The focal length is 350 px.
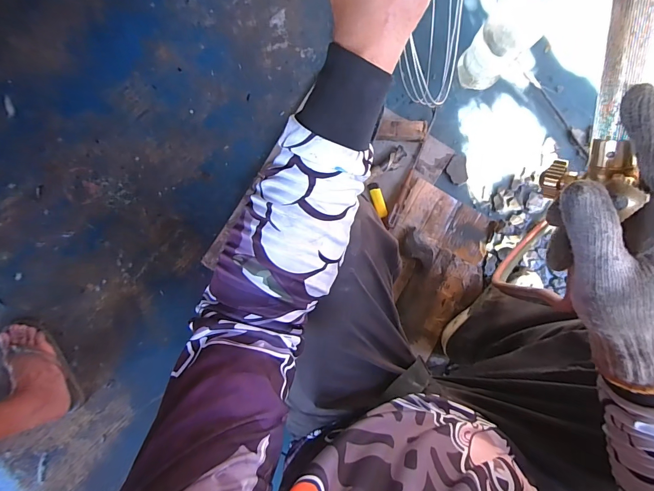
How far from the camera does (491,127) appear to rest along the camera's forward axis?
824mm

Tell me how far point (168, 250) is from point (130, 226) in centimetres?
10.9

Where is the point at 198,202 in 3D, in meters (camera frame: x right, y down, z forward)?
(-0.313, -0.104, 0.860)

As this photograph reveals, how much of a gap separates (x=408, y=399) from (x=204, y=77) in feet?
2.732

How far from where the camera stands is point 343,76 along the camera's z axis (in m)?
0.229

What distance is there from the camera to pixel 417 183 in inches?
31.34

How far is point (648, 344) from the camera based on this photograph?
242mm

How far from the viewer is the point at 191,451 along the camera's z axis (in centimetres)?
21.8

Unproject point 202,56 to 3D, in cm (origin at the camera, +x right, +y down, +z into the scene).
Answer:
(-30.3, -46.1, 86.6)

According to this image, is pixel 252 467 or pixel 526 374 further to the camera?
pixel 526 374

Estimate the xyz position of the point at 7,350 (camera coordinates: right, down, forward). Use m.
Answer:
(-0.733, 0.241, 0.811)

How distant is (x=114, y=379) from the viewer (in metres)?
0.860

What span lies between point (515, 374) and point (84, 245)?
0.936 metres

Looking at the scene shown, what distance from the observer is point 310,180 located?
0.850ft

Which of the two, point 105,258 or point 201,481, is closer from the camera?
point 201,481

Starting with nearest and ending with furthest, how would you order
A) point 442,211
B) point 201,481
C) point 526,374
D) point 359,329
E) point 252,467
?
point 201,481 → point 252,467 → point 359,329 → point 526,374 → point 442,211

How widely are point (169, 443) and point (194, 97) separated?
83.2cm

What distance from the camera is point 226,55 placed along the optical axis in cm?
85.7

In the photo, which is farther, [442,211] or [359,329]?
[442,211]

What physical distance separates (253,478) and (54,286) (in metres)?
0.882

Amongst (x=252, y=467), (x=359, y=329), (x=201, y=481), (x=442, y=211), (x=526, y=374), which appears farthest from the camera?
(x=442, y=211)

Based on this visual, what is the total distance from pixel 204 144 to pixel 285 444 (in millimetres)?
677

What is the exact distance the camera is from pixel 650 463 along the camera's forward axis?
281 millimetres
